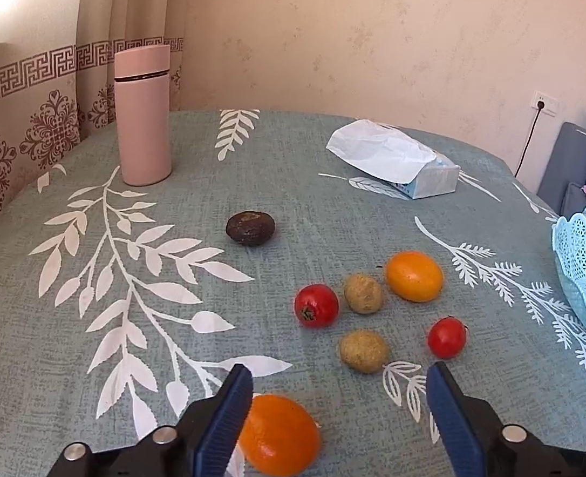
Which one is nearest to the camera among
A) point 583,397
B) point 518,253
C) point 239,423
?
point 239,423

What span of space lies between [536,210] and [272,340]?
18.33 inches

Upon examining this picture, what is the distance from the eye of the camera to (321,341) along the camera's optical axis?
0.206 meters

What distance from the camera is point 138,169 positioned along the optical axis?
35.7cm

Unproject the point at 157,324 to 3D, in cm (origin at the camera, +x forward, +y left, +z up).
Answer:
(20.4, 9.1, -5.4)

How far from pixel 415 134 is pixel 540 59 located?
45.81 inches

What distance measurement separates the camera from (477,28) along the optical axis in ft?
3.247

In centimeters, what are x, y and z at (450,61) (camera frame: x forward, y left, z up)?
(107.8, -58.5, 72.7)

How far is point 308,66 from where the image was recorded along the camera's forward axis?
43.15 inches

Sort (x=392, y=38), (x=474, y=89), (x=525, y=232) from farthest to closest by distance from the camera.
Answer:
(x=474, y=89) → (x=392, y=38) → (x=525, y=232)

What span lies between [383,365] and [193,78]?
1.192 m

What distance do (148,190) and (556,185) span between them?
1.730 metres

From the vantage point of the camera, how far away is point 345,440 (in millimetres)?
149

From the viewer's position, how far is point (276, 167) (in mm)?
417

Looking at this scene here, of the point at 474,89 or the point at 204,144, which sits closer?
the point at 204,144

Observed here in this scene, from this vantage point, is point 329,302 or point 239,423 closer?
point 239,423

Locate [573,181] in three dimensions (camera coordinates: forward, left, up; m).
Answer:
(1.204, -1.365, 0.346)

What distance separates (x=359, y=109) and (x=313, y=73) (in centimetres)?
22.7

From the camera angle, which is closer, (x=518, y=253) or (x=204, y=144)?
(x=518, y=253)

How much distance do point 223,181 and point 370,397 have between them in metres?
0.279

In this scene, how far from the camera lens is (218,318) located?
0.212 m

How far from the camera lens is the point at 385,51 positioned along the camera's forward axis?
1.066 meters

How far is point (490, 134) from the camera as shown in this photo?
1.245 meters
